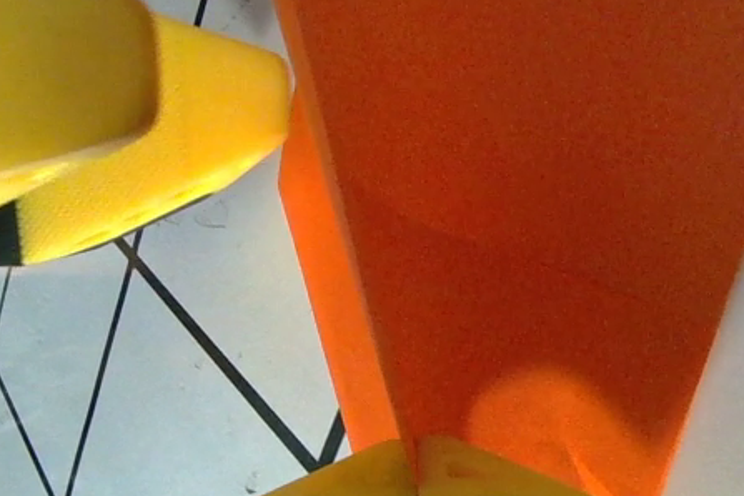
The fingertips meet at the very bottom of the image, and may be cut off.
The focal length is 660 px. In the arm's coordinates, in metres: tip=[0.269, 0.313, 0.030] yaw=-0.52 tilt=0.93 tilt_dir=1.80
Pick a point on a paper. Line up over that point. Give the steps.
Paper: at (568, 124)
Spot straight below the gripper: (490, 456)
Error right in the picture ≈ 0.021 m
Error up in the picture ≈ 0.050 m
Picture right, in the arm's axes = (cos(yaw), sin(yaw)) = (cos(-0.52), sin(-0.52)) = (0.868, -0.497)
Picture up, in the arm's axes = (-sin(yaw), cos(yaw)) = (0.497, 0.868)
Move = error right × picture right + error up × picture up = 0.021 × (0.868, -0.497) + 0.050 × (0.497, 0.868) = (0.043, 0.033) m
Target = tip + move = (0.269, 0.313) + (0.043, 0.033) = (0.312, 0.346) m
Distance to move = √(0.043² + 0.033²) = 0.054 m
Lined up already (within 0.02 m)? 0.054 ≥ 0.02, so no
